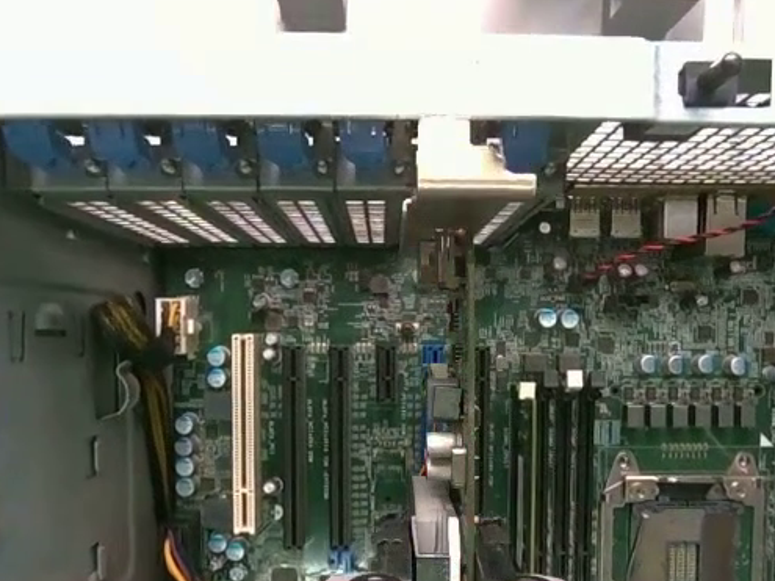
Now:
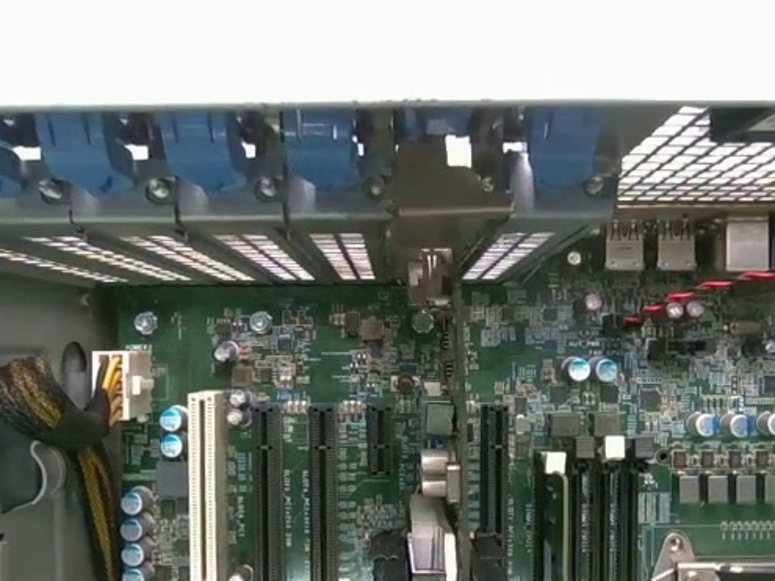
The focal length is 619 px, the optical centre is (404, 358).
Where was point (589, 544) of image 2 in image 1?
[554, 460]
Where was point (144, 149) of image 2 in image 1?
[235, 139]
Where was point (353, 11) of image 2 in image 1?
[396, 61]
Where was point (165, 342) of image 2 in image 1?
[210, 293]
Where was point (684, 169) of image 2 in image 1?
[624, 157]
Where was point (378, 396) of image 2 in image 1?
[384, 339]
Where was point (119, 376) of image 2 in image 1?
[178, 318]
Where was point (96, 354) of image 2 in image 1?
[159, 301]
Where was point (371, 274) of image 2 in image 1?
[382, 238]
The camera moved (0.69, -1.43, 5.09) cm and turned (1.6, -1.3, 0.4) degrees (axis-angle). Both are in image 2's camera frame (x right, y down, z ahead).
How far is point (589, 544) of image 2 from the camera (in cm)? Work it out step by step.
Match in image 1: (554, 460)
Lens distortion: small
Corrected for the turn = (554, 460) rotated by (-1.6, 1.3, -0.4) degrees = (571, 477)
Disparity in y = 477 − 544 = -67 px
Pixels from centre = 477 − 358 = 119 px
Depth = (focal length × move down − pixels from centre × move ahead) / disparity = (619 × (-1.43) − 119 × 5.09) / (-67) = (-885.17 − 605.71) / (-67) = -1490.88 / (-67) = 22.3 cm
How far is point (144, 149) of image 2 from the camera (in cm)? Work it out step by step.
Match in image 1: (235, 139)
Lens distortion: small
Corrected for the turn = (235, 139) rotated by (-1.6, 1.3, -0.4) degrees = (250, 161)
Disparity in x = 250 − 144 = 106 px
Pixels from centre = 250 − 404 = -154 px
Depth = (focal length × move right − pixels from centre × move ahead) / disparity = (619 × 0.69 − (-154) × 5.09) / 106 = (427.11 − (-783.86)) / 106 = 1210.97 / 106 = 11.4 cm
